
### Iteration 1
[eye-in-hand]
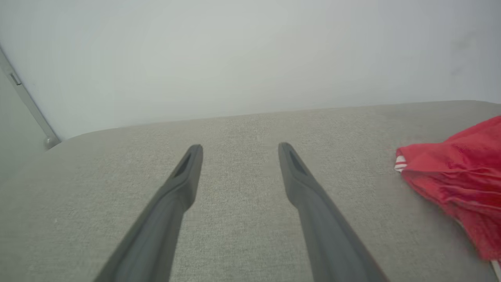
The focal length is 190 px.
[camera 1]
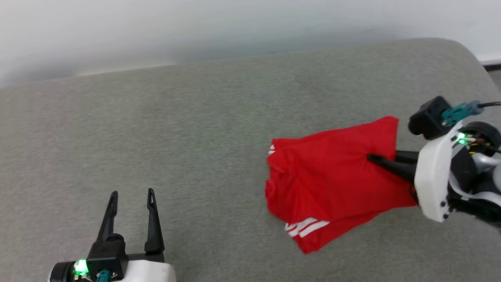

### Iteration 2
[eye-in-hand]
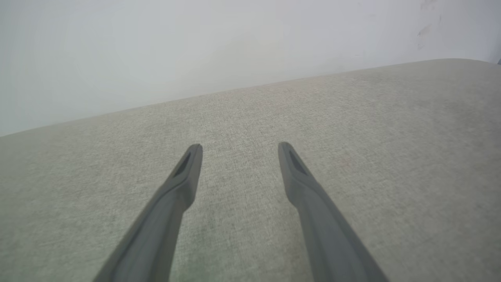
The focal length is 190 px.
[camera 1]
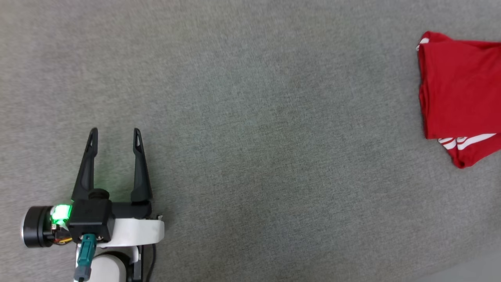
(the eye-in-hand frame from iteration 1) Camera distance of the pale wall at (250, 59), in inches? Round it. Roughly 22 inches from the viewpoint.
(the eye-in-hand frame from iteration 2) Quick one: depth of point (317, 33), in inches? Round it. It's about 19 inches away.
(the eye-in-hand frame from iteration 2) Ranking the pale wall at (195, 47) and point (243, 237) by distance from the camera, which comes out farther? The pale wall at (195, 47) is further.
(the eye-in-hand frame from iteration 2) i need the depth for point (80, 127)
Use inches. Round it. I'd say 10 inches.
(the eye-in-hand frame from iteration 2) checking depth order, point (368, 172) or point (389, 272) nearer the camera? Point (389, 272), I think.
